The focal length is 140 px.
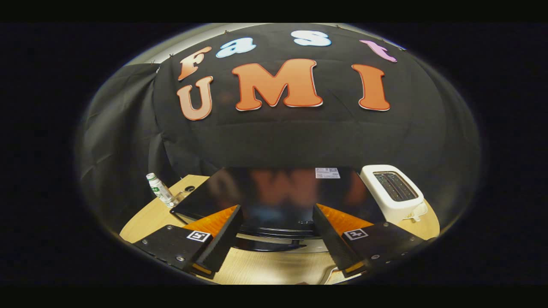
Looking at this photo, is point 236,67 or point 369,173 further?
point 236,67

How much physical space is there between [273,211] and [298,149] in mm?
445

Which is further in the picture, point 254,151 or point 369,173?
point 254,151

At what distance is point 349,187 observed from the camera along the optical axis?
227 mm

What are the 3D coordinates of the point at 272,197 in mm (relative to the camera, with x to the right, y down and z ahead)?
(-9, 71, 221)

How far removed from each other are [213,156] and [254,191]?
1.937ft

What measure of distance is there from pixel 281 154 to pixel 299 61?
0.468m

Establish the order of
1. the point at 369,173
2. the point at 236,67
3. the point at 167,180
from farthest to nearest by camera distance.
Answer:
1. the point at 167,180
2. the point at 236,67
3. the point at 369,173

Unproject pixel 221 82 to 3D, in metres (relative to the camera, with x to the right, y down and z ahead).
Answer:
(-0.257, -0.404, 0.513)

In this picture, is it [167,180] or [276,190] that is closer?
[276,190]

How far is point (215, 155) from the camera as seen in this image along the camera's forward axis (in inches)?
28.38

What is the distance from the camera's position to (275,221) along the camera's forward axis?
168 millimetres

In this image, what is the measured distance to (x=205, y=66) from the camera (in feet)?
1.552

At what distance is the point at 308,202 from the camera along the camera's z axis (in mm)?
201

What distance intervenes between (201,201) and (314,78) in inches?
22.48

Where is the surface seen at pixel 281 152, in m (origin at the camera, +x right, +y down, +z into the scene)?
(0.015, -0.039, 0.624)

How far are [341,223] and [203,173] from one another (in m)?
0.908

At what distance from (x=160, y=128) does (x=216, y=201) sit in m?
0.953

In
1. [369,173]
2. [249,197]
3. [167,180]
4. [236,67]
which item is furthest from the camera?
[167,180]

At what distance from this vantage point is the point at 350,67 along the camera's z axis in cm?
37.8

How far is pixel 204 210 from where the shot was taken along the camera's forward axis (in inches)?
7.42

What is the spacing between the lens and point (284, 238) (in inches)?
5.60

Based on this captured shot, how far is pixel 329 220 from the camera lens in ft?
0.358
